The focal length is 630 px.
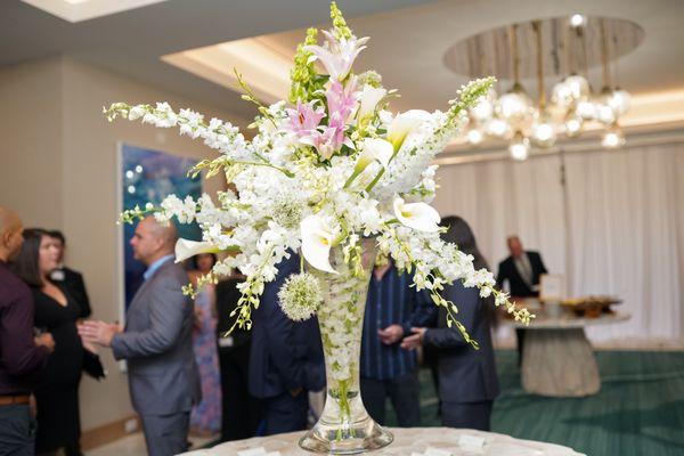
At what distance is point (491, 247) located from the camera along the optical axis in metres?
10.5

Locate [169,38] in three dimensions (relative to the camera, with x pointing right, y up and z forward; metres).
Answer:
(-1.26, 1.38, 4.58)

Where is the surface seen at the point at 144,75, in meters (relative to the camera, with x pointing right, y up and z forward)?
(-1.72, 1.32, 5.48)

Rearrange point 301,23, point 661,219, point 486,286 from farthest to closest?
1. point 661,219
2. point 301,23
3. point 486,286

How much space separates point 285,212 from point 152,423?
2.02 m

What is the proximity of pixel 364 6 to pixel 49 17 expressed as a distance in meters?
2.06

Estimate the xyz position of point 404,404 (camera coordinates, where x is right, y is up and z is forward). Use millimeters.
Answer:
(325, -921, 3293)

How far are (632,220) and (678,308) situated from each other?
58.1 inches

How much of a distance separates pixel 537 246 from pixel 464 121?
940cm

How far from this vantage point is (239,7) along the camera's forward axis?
160 inches

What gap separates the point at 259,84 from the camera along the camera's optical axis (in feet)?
21.0

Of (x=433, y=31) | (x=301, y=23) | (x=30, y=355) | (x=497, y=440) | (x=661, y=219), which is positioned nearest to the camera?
(x=497, y=440)

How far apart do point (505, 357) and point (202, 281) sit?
26.2 feet

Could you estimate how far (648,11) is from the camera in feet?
17.3

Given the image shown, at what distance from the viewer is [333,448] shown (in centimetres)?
142

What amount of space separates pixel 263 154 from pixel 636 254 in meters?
9.59

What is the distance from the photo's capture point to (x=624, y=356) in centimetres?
825

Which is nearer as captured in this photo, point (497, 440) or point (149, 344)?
point (497, 440)

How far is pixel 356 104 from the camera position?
1.39 m

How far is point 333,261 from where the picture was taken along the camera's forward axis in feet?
4.62

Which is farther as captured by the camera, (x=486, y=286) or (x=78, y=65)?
(x=78, y=65)

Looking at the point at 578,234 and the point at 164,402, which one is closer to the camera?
the point at 164,402

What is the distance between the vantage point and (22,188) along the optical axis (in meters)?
5.04
